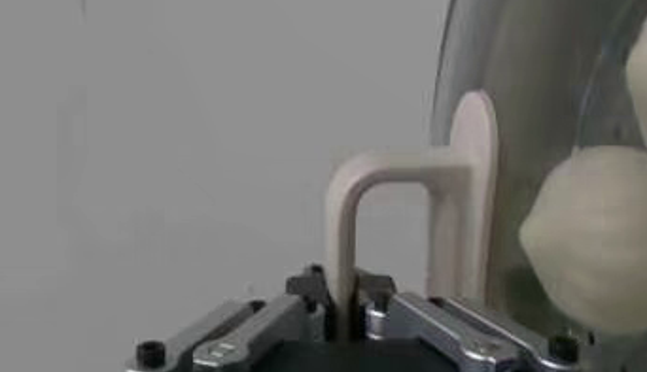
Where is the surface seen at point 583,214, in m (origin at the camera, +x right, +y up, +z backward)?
(0.102, -0.011, -0.249)

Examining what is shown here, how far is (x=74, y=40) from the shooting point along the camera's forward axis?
1.533ft

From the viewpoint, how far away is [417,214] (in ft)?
1.667

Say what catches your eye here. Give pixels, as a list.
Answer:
- glass cover (526, 29)
- oblong handle (343, 221)

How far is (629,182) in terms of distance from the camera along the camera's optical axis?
24.4 centimetres

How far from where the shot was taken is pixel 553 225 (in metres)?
0.259

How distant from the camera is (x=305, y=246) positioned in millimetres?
503

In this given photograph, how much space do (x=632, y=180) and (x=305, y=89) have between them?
0.926 feet

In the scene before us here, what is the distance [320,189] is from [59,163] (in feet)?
0.678

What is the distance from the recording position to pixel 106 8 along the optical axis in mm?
463

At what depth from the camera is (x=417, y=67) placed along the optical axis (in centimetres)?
48.6

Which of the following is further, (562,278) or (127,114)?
(127,114)

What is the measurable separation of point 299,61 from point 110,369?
0.952ft

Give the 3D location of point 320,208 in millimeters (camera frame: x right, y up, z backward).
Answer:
(-3, -17, -498)

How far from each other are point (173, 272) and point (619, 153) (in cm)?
35.1

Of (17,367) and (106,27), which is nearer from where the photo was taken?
(106,27)

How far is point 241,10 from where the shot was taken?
1.536ft
